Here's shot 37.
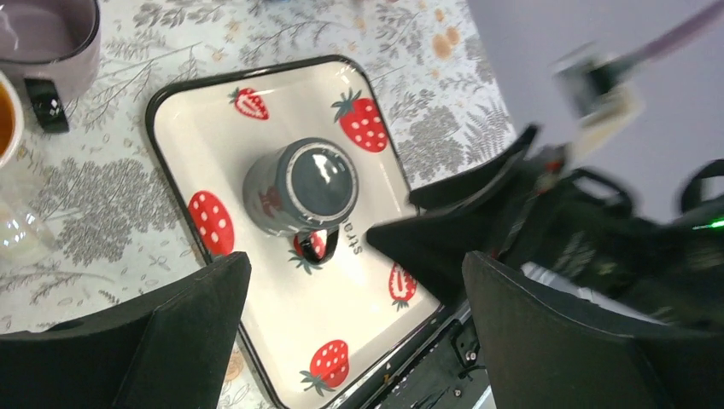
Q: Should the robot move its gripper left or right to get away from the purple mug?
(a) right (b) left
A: (a)
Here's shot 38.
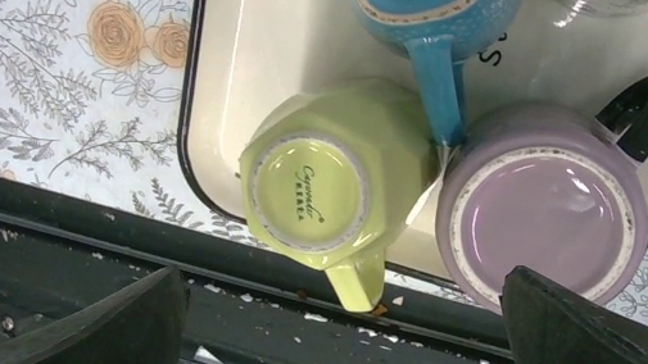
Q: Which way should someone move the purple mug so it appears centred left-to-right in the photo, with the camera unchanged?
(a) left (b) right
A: (a)
